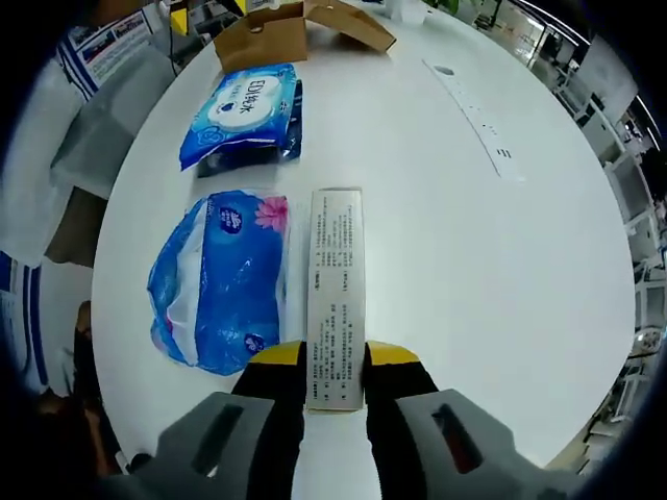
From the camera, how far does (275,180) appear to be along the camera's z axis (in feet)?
0.64

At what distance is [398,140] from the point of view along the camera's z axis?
0.21 m

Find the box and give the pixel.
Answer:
[297,31]

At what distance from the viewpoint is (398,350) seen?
0.287 feet

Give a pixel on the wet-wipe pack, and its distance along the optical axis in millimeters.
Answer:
(245,109), 174 millimeters

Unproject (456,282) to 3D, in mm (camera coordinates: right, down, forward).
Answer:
(101, 31, 159)

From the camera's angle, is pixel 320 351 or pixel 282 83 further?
pixel 282 83

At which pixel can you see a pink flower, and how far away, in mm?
(273, 214), 146 mm

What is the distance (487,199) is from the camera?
0.599ft

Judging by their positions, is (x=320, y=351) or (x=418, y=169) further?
(x=418, y=169)

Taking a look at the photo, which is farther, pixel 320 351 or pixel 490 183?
pixel 490 183

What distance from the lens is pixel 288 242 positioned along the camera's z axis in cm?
16.8

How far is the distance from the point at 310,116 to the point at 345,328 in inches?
9.11

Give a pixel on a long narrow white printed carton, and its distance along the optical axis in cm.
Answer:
[336, 297], 9.8 cm

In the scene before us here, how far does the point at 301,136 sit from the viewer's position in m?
0.21

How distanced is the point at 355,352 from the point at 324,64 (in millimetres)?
394

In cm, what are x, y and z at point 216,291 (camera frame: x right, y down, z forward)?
(-6.5, 2.5, 10.5)

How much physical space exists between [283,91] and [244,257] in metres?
0.18

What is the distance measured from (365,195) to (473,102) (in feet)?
0.88

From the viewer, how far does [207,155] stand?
0.518 ft

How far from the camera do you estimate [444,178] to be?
190 millimetres
